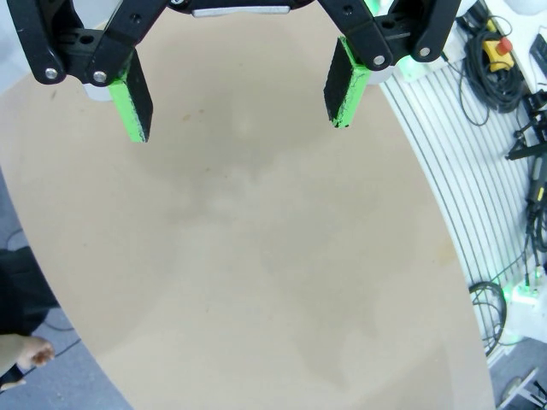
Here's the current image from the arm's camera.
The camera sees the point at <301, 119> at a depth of 422 millimetres.
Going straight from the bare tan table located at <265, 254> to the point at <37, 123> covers 407 millimetres.
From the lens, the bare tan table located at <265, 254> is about 414 millimetres away.
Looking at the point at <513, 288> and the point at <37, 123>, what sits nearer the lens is the point at <37, 123>.
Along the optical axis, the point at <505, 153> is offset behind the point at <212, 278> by 241 millimetres.
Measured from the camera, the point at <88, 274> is 380 millimetres away.
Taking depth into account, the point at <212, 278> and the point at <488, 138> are 720 millimetres apart.
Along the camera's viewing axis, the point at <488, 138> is 636 millimetres out.
